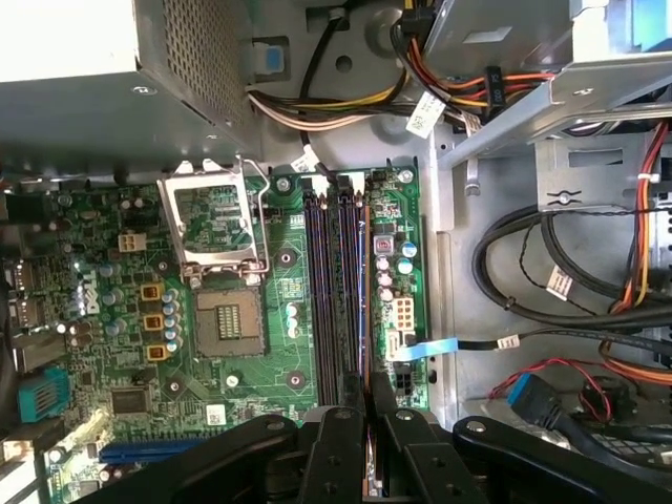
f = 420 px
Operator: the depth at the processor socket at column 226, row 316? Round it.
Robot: 25 cm.
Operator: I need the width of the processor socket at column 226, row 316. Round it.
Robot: 4 cm.
